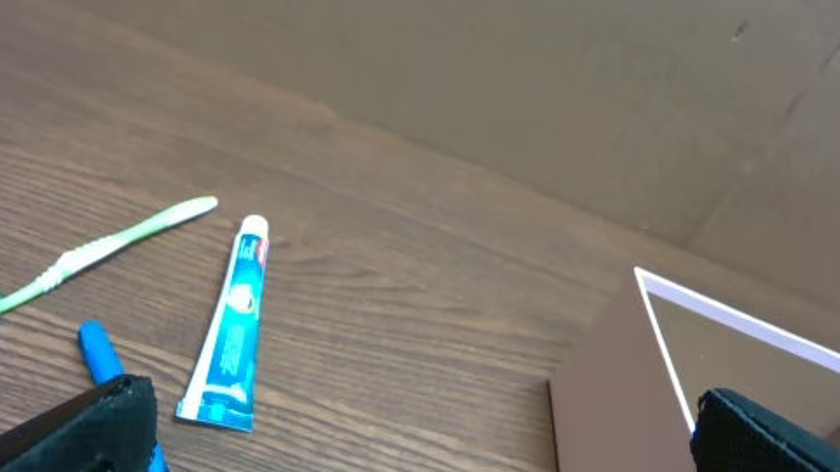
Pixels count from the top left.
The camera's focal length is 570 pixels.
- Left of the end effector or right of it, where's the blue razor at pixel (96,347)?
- left
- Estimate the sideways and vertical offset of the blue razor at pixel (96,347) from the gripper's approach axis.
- left by 146 mm / down by 95 mm
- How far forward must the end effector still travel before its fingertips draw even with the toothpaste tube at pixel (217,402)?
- 122 mm
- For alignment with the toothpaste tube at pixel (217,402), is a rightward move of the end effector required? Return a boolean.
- false
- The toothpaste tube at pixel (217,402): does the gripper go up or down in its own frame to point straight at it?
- down
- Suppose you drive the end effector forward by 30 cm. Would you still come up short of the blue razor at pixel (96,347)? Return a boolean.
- false
